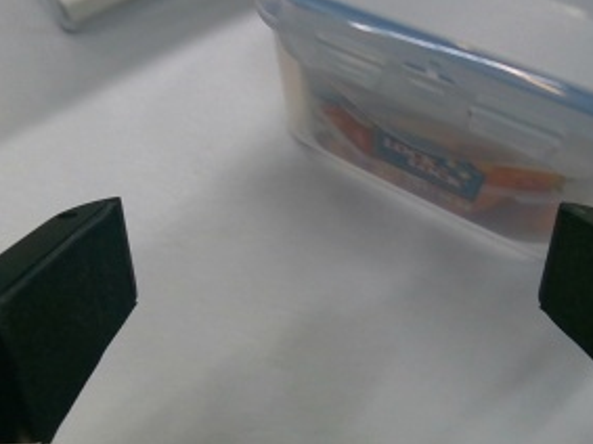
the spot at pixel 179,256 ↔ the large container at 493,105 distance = 107 millimetres
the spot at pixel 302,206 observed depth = 162 millimetres
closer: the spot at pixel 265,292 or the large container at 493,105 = the large container at 493,105
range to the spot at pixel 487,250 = 147 millimetres
